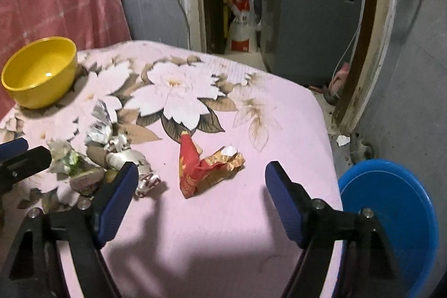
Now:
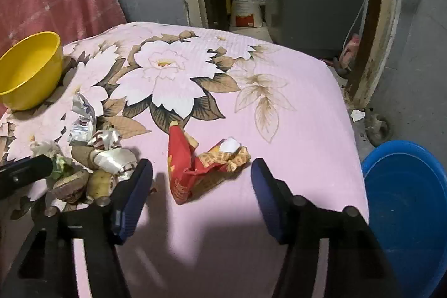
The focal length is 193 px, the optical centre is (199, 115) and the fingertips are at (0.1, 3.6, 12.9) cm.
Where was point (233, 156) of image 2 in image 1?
[231, 159]
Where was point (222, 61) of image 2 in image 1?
[224, 86]
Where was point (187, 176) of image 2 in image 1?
[197, 171]
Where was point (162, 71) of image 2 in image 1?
[173, 89]
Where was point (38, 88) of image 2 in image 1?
[53, 90]
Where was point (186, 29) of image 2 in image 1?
[192, 54]
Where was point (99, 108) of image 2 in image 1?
[113, 116]
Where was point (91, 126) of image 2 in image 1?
[108, 130]
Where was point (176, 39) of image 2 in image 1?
[184, 63]
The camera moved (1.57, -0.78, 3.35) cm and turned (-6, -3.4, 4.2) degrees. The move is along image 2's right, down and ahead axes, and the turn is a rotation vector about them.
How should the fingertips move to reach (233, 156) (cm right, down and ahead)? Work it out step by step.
Match in image 1: (231, 159)
Lens distortion: small
With the camera's turn undone = (231, 159) rotated by (6, 3.4, -4.2) degrees = (245, 136)
Parallax in y = 136 - 156 = -20 px
Pixels from centre = 136 - 115 = 21 px
Depth = (focal length * move down - pixels from centre * move ahead) / parallax = (193 * (-0.78) - 21 * 3.35) / (-20) = (-150.54 - 70.35) / (-20) = -220.89 / (-20) = 11.0 cm
Right of the camera = (x - centre x) * depth / focal length = (233 - 199) * 11.0 / 193 = 1.9 cm
Down from the camera = (y - centre y) * depth / focal length = (156 - 115) * 11.0 / 193 = 2.3 cm
From the fingertips = (right, down, depth) - fingertips = (1.9, 2.3, 11.0) - (0.1, 3.6, 12.9) = (1.8, -1.3, -1.9) cm
Between the fingers? maybe
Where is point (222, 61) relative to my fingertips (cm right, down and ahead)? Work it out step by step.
Match in image 1: (224, 86)
Lens distortion: small
With the camera's turn undone = (224, 86) rotated by (6, 3.4, -4.2) degrees = (233, 62)
Parallax in x = 233 - 222 = 11 px
Pixels from centre = 233 - 199 = 34 px
Depth = (focal length * move right - pixels from centre * move ahead) / parallax = (193 * 1.57 - 34 * 3.35) / 11 = (303.01 - 113.9) / 11 = 189.11 / 11 = 17.2 cm
Right of the camera = (x - centre x) * depth / focal length = (222 - 199) * 17.2 / 193 = 2.0 cm
Down from the camera = (y - centre y) * depth / focal length = (61 - 115) * 17.2 / 193 = -4.8 cm
From the fingertips = (right, down, depth) - fingertips = (2.0, -4.8, 17.2) - (0.1, 3.6, 12.9) = (1.9, -8.4, 4.3) cm
Between the fingers? no
